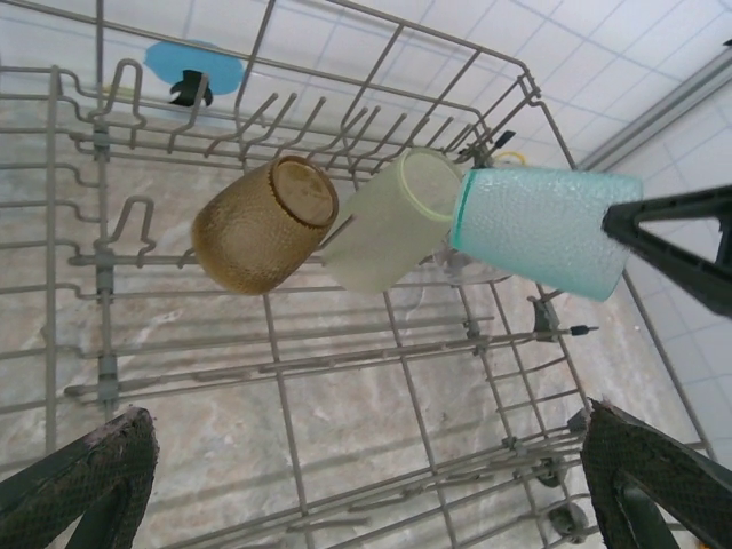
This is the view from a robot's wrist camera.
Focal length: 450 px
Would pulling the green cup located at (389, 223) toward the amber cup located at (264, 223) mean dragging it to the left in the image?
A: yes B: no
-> A: yes
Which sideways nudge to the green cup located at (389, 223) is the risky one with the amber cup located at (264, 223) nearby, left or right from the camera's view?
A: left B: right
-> A: left
